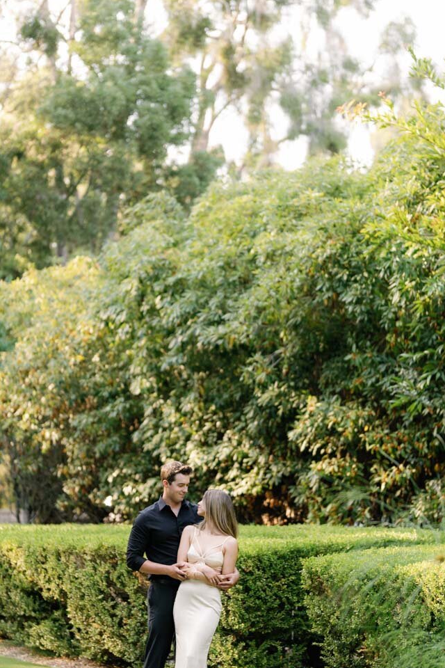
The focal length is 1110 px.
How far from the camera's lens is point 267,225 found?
48.4 feet

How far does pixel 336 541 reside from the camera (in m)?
9.75

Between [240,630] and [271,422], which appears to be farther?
[271,422]

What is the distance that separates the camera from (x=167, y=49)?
31442 mm

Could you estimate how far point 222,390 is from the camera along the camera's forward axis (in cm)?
1516

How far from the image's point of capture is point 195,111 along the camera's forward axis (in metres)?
33.4

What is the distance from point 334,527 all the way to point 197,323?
4.28 meters

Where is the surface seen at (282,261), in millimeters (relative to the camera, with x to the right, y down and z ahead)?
(725, -875, 13423)

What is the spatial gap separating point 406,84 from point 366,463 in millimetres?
26272

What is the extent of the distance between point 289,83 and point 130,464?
20.7 meters

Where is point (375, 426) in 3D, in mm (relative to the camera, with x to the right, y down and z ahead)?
(1730, 1048, 12525)

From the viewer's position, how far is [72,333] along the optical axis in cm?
1837

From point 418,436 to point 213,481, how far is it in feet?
13.9

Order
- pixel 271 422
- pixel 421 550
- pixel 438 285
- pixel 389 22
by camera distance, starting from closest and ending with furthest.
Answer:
pixel 421 550 < pixel 438 285 < pixel 271 422 < pixel 389 22

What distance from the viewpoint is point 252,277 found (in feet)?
48.7

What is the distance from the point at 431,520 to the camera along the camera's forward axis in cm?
1134

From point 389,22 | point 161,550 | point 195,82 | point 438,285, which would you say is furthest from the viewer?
point 389,22

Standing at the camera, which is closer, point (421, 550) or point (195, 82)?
point (421, 550)

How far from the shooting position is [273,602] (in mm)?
9411

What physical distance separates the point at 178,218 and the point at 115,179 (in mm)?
12983

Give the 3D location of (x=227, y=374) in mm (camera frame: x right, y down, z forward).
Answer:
(71, 548, 15195)

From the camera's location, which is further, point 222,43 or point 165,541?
point 222,43

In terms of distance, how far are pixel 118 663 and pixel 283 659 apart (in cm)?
260
